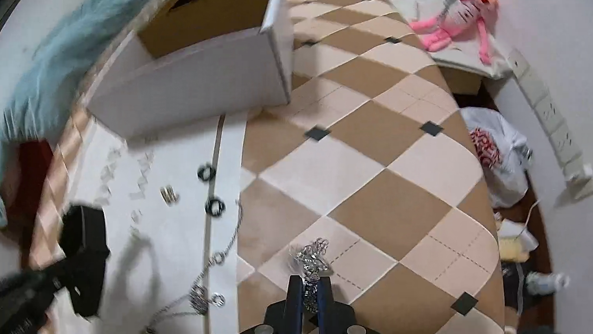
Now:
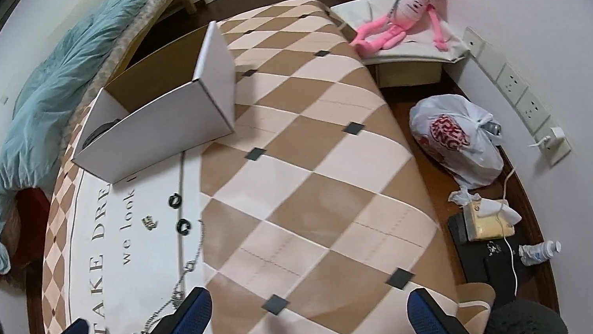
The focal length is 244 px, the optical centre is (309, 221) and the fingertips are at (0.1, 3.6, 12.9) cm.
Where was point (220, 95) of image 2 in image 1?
[284, 56]
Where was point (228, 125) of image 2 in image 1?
[286, 94]
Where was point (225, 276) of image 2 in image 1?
[265, 276]
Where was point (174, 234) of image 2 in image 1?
[202, 214]
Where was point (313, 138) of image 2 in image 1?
[387, 129]
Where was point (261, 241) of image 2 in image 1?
[318, 240]
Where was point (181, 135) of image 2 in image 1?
[226, 95]
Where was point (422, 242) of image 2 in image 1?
[489, 268]
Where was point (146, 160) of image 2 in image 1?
[174, 118]
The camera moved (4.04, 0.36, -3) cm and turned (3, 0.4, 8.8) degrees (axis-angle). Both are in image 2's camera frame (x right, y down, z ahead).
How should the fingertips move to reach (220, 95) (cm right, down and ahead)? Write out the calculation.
In image 1: (284, 56)
Lens distortion: too large to triangulate
Depth by eye ≈ 18.2 cm
Right of the camera ≈ -7.7 cm
Down from the camera ≈ -11.1 cm
Offset = (right, down, depth) - fingertips = (-7.7, -11.1, 18.2) - (0.1, 3.6, 12.9) = (-7.8, -14.7, 5.3) cm
Between the fingers? no
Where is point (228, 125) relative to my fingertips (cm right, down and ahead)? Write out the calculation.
In image 1: (286, 94)
Lens distortion: too large to triangulate
Depth by eye ≈ 19.8 cm
Right of the camera ≈ -7.2 cm
Down from the camera ≈ -8.6 cm
Offset = (right, down, depth) - fingertips = (-7.2, -8.6, 19.8) - (0.1, 3.6, 12.9) = (-7.3, -12.2, 6.9) cm
Between the fingers? no
